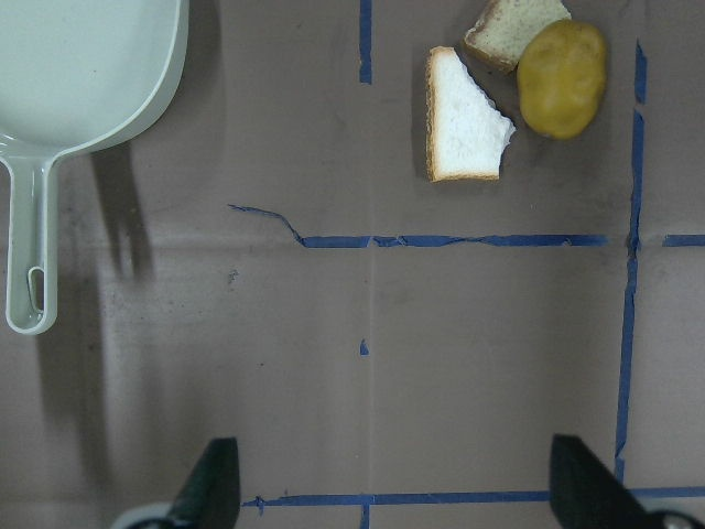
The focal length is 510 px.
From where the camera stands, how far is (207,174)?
1.436ft

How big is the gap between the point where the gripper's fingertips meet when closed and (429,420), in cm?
32.4

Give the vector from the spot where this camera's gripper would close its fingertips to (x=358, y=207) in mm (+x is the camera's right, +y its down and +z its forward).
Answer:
(-9, -107, 284)

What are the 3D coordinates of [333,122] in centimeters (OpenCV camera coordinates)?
(-1.8, -12.0, 43.5)

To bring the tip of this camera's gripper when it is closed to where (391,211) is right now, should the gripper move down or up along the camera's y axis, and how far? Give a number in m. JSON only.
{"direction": "up", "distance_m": 0.104}

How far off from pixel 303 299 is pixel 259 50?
0.214 meters

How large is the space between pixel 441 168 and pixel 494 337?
0.159 m

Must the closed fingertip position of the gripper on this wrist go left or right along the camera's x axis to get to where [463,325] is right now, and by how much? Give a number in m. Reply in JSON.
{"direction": "right", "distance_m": 0.085}

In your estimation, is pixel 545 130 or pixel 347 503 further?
pixel 347 503

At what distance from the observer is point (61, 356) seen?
452 millimetres

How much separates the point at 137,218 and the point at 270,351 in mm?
162

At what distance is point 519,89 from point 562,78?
0.036 m

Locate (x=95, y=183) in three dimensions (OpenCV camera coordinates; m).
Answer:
(-0.221, -0.069, 0.436)

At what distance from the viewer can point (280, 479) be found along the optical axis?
0.471m

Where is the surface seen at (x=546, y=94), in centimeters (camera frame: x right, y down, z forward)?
(14.8, -13.2, 39.5)

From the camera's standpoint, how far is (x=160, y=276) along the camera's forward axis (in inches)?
17.59

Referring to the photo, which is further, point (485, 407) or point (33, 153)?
point (485, 407)

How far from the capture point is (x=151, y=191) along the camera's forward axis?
1.438 ft

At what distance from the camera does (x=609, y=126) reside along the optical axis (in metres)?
0.441

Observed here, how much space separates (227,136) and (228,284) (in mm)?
128

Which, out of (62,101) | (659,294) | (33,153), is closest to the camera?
(33,153)

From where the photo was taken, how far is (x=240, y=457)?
1.532ft

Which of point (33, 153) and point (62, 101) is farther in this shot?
point (62, 101)

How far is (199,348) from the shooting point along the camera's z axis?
45.5cm

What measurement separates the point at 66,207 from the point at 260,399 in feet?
0.774

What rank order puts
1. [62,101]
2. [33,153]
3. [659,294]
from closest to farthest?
1. [33,153]
2. [62,101]
3. [659,294]

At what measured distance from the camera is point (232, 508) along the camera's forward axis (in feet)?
0.460
